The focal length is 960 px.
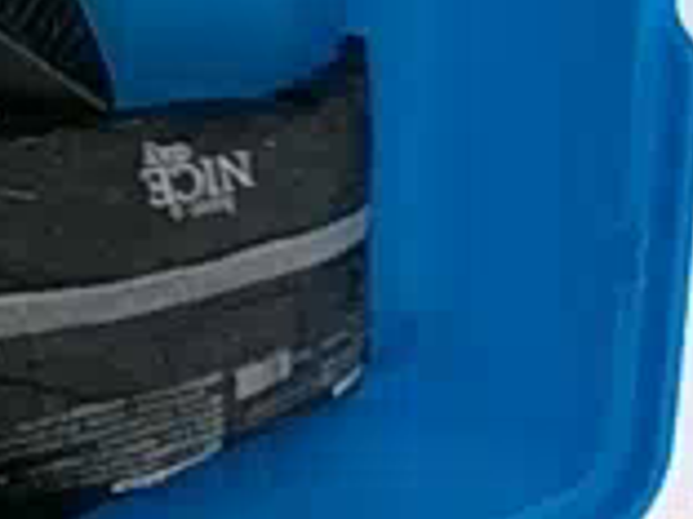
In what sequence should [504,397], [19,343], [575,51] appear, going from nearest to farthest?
[19,343] < [575,51] < [504,397]

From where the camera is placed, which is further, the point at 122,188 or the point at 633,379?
the point at 633,379

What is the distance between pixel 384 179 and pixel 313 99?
5.2cm

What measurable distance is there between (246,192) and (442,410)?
0.089 metres

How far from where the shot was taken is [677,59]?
21.1 centimetres

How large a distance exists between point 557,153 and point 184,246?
0.312ft

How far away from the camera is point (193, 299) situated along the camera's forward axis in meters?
0.189

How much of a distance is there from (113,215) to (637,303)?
0.395ft

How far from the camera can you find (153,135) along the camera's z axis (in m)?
0.182

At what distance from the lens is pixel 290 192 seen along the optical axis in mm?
203

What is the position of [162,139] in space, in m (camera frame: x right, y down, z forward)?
(-0.033, -0.022, 0.183)

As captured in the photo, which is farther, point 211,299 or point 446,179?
point 446,179

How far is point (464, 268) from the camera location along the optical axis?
25.4cm

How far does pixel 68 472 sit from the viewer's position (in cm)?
17.8

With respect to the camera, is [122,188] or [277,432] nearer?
[122,188]

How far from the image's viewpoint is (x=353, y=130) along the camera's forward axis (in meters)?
0.219

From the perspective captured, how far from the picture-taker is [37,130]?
0.566 feet

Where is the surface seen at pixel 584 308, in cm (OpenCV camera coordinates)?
(5.8, 1.2, 23.0)

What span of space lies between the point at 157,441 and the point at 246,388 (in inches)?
0.86

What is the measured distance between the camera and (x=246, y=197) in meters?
0.194

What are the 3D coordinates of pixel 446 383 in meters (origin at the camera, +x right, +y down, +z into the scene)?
(0.027, 0.034, 0.257)

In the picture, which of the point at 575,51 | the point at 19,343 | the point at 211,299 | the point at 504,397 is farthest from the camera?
the point at 504,397

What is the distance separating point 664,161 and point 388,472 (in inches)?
3.83
